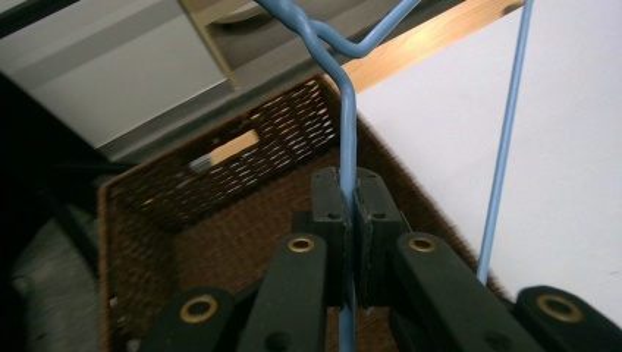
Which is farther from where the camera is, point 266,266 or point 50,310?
point 50,310

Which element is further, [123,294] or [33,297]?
[33,297]

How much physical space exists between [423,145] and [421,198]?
171mm

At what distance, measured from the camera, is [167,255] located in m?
0.383

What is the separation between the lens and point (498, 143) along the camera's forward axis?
37.3 centimetres

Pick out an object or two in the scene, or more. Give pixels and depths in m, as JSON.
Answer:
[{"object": "open brown basket", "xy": [145, 242], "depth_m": 0.353}]

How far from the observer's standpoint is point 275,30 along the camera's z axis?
63.68 inches

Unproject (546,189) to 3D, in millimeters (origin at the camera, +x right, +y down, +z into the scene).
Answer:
(246, 14, 331)

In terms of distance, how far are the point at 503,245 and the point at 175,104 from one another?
1350 mm

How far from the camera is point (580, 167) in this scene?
33.4cm

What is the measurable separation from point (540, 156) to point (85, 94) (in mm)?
1374

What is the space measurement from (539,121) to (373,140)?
0.767 feet

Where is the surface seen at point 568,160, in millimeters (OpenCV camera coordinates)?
(278, -17, 341)

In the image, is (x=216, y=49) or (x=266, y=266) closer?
(x=266, y=266)

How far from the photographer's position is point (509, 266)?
0.302m

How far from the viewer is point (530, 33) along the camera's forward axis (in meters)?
0.451

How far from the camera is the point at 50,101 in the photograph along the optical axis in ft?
3.646

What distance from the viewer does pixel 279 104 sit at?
339 millimetres
